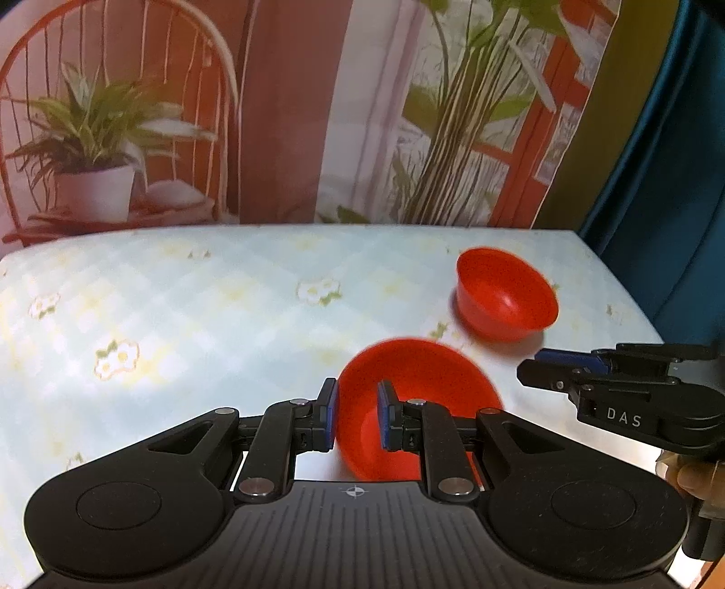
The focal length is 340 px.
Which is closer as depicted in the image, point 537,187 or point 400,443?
point 400,443

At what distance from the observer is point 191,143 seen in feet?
1.149

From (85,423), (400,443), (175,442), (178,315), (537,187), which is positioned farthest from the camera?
(537,187)

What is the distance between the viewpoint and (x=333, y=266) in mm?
352

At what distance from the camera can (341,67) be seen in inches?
12.53

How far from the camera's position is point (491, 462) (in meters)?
0.070

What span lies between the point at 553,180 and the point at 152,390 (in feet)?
2.022

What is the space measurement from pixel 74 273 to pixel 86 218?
0.482ft

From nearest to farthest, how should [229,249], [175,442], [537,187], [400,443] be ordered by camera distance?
[175,442] → [400,443] → [229,249] → [537,187]

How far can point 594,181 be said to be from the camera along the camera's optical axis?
1.737 ft

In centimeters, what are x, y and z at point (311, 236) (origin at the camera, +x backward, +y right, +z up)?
(-38.7, -5.0, 7.3)

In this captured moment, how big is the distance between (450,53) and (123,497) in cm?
45.9

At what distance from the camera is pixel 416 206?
0.490 metres

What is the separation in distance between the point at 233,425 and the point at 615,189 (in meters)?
0.792

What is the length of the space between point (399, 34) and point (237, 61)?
18.6 centimetres

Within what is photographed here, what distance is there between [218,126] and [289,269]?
0.672ft

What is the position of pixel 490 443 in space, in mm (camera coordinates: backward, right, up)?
(-74, 35, -37)

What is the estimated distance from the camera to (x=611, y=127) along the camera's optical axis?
42.2 cm

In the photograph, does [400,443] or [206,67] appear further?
[206,67]

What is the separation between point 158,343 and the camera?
247 millimetres

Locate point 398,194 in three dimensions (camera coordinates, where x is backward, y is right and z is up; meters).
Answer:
(-0.467, 0.065, 0.152)

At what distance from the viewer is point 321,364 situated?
266 mm

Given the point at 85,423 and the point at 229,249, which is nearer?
the point at 85,423
